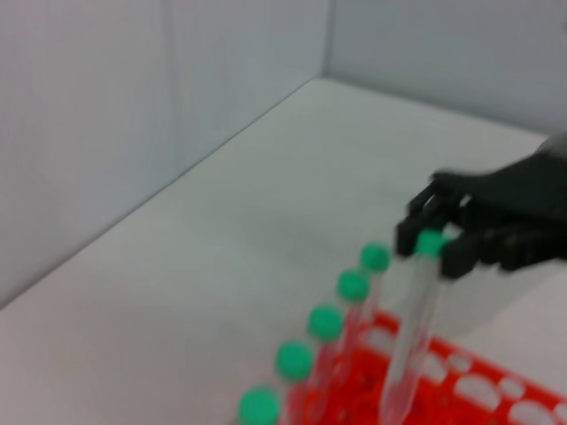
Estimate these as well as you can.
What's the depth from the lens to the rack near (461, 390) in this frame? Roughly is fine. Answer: Approx. 0.40 m
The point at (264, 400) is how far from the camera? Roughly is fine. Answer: Approx. 0.27 m
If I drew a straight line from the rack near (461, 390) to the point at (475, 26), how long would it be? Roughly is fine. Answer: Approx. 0.53 m
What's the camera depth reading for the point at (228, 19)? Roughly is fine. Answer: Approx. 0.60 m
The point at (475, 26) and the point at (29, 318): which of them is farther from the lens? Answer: The point at (475, 26)
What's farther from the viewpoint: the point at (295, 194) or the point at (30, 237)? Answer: The point at (295, 194)
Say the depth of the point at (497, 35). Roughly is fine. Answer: Approx. 0.74 m
